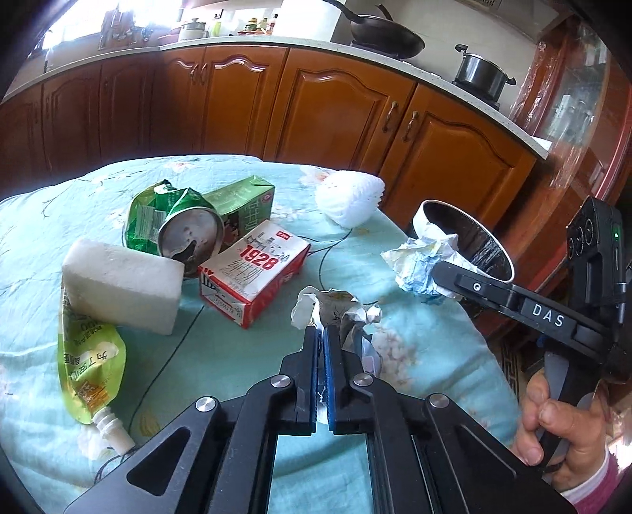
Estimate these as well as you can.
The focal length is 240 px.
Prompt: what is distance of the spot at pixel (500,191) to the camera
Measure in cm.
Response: 61.2

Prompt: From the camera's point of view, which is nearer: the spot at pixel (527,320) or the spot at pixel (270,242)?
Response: spot at pixel (527,320)

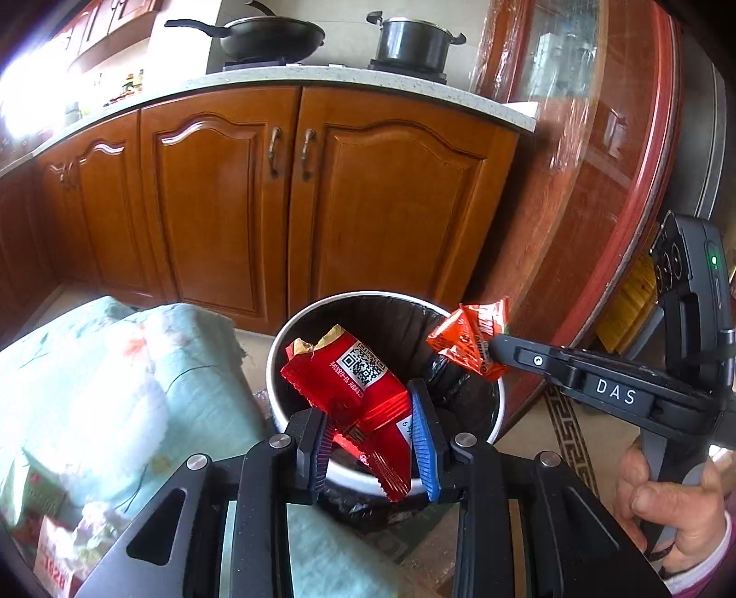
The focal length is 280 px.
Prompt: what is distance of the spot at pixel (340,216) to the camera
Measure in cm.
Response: 59.7

